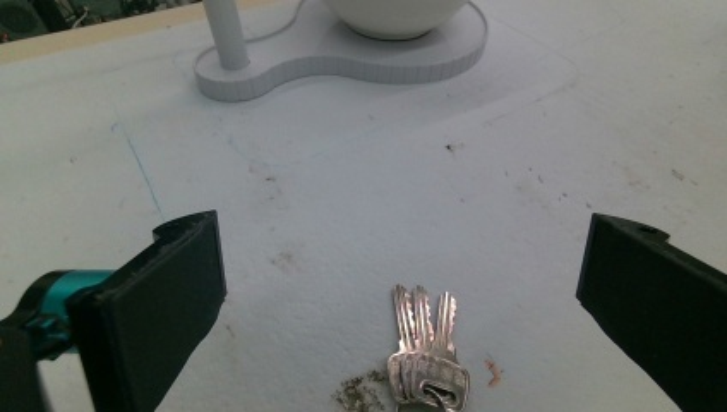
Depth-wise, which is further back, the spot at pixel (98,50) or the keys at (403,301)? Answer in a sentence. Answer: From the camera's viewpoint, the farther of the spot at pixel (98,50) and the keys at (403,301) is the spot at pixel (98,50).
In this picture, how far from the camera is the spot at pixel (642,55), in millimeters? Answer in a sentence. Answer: The spot at pixel (642,55) has a depth from the camera of 330 millimeters.
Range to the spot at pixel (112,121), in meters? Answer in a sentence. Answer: The distance between the lens and the spot at pixel (112,121) is 0.245 meters.
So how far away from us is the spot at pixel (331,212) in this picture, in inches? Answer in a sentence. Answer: The spot at pixel (331,212) has a depth from the camera of 8.1 inches.
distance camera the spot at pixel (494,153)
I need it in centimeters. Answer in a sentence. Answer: From where the picture was taken, the spot at pixel (494,153) is about 24.1 centimeters away.
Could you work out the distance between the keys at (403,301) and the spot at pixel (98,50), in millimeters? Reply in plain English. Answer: Straight-line distance, the keys at (403,301) to the spot at pixel (98,50): 312 millimeters.
